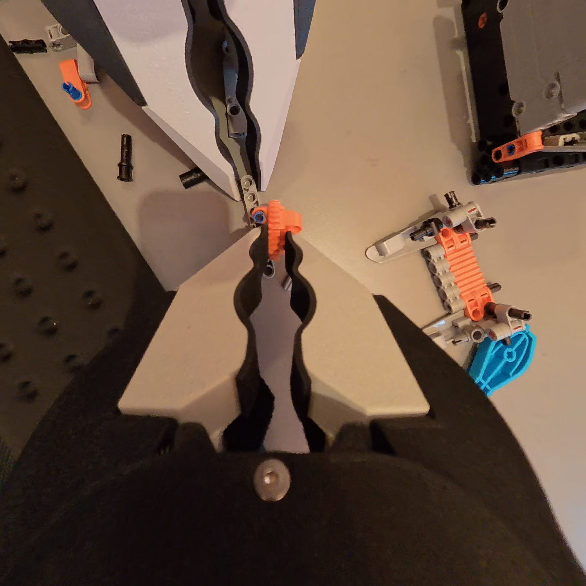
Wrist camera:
<question>Between the spot at pixel 227,163 and the spot at pixel 500,279, how much farther out is the latter?</question>
<answer>54 millimeters</answer>
<question>I wonder if the spot at pixel 233,127 is further away from the camera than the spot at pixel 296,364.</question>
<answer>yes</answer>
<question>Could you tell me how far apart the blue pin at 258,215 and the grey beam at 250,193 really are?</question>
<answer>22 millimeters</answer>
<question>Would you say the grey beam at 250,193 sits under 400 millimeters away from the camera?</question>
<answer>yes</answer>
<question>how far away is the blue pin at 258,215 from the camera in this shot</question>
<answer>146 millimeters</answer>
<question>What depth would a depth sensor at the camera report for the spot at pixel 185,176?</question>
<answer>157 millimeters</answer>
